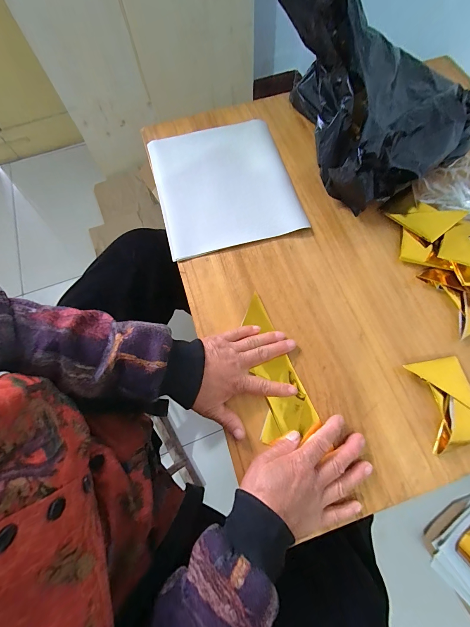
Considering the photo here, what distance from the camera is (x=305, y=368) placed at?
0.379 metres

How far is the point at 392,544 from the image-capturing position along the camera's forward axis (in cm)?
74.2

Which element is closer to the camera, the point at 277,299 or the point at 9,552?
the point at 9,552

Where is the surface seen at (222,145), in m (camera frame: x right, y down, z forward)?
(-0.021, -0.305, 0.477)

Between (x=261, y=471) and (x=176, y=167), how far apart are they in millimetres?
467

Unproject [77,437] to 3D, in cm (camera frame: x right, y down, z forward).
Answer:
(-13.1, 10.0, 24.8)

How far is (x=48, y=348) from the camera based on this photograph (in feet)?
0.890

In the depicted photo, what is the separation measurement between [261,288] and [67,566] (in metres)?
0.326

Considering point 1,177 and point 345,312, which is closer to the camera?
point 345,312

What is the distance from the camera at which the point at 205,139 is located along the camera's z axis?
18.94 inches

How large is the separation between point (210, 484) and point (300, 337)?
519mm

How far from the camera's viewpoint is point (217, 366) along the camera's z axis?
0.345m

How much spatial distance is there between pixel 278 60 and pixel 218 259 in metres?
1.044

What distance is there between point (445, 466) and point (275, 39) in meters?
1.345

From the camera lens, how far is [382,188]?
0.428 m

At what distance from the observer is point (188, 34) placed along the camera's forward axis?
2.645ft

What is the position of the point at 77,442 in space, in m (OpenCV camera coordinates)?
(-0.129, 0.103, 0.244)

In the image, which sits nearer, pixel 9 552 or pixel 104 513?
pixel 9 552

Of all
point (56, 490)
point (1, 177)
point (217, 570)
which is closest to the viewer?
point (56, 490)

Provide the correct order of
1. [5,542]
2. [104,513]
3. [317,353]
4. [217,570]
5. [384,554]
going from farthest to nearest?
[384,554], [317,353], [104,513], [217,570], [5,542]

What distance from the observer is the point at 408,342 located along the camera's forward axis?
0.386 metres

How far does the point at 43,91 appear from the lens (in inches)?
32.90

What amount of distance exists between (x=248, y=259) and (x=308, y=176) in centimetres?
19.0
